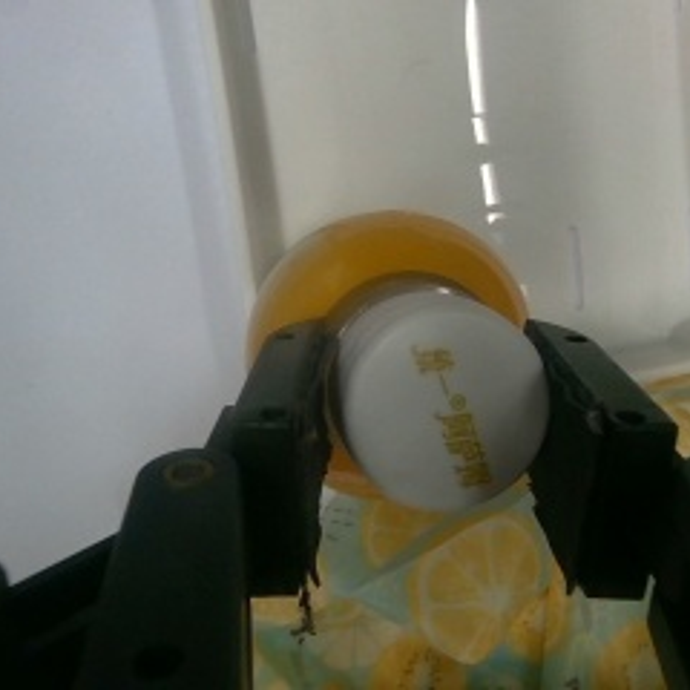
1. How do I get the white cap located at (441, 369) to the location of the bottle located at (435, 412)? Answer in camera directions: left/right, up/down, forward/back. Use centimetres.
left: 0.1 cm, then down: 0.6 cm, then forward: 0.0 cm
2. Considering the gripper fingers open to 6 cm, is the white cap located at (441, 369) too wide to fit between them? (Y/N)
N
